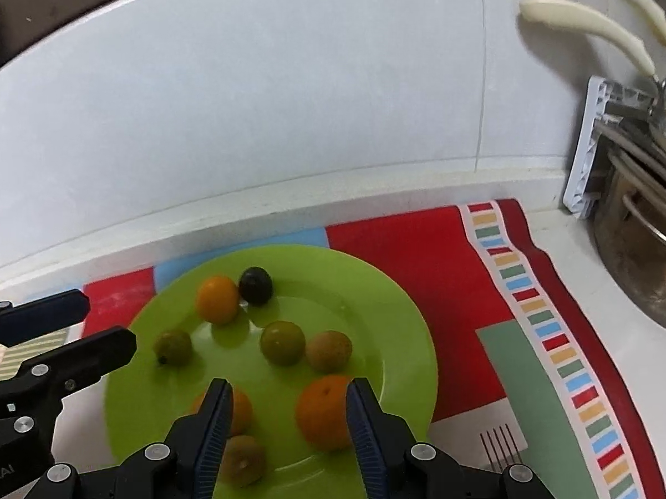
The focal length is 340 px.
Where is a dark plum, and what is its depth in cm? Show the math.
Pixel: (257, 286)
Endpoints: (255, 266), (255, 306)
Apparent size = 306 - 266 = 40 px
Actual size: about 3.0 cm
Depth = focal length * actual size / apparent size = 340 * 3.0 / 40 = 25.5 cm
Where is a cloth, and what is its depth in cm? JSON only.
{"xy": [423, 258], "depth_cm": 26.5}
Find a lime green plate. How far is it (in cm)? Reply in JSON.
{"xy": [395, 314], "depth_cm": 21.9}
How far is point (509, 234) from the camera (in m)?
0.268
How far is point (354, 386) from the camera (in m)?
0.111
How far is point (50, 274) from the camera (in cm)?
29.3
